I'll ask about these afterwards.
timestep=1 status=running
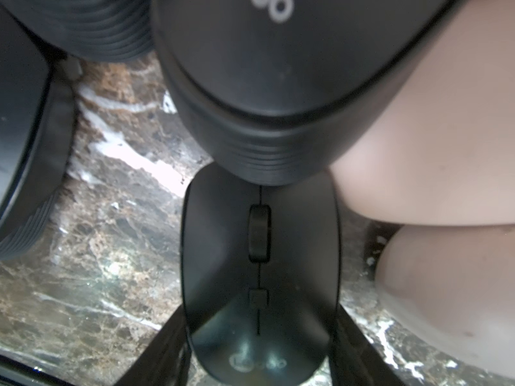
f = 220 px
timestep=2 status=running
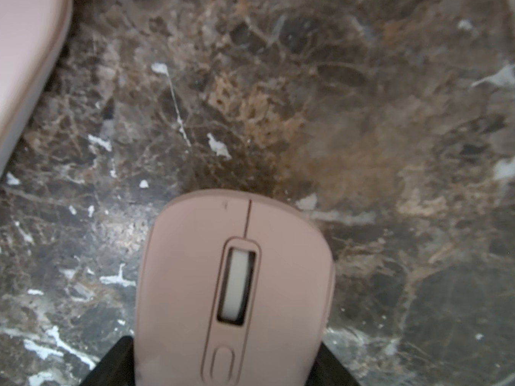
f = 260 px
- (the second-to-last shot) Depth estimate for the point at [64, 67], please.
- 3.0in
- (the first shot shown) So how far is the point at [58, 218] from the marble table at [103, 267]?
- 1.1in
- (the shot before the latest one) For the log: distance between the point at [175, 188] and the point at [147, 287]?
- 2.2in
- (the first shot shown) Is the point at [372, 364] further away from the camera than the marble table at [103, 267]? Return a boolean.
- False
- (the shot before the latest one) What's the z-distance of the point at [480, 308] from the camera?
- 2.5in
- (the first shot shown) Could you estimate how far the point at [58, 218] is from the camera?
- 4.0in
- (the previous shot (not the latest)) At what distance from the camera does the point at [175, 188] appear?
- 3.6in
